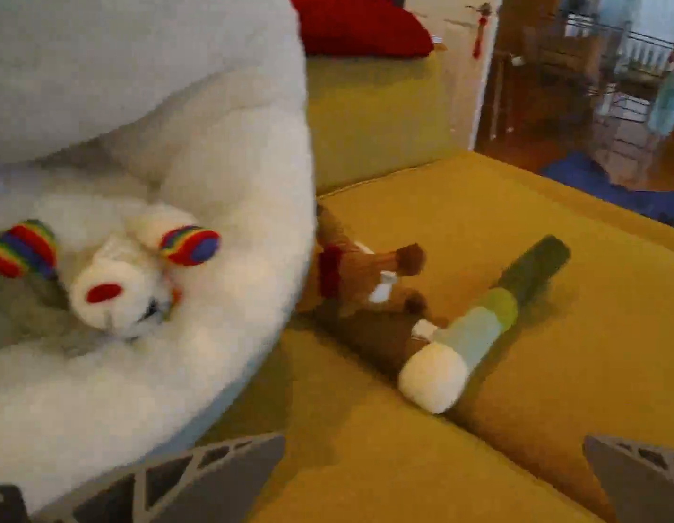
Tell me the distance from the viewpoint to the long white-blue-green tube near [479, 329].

Around 42.0 cm

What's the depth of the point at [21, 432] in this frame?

Around 21.8 cm

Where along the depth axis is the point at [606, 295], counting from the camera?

Around 52.8 cm

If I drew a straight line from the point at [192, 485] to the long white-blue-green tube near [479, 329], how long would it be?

Around 37.6 cm

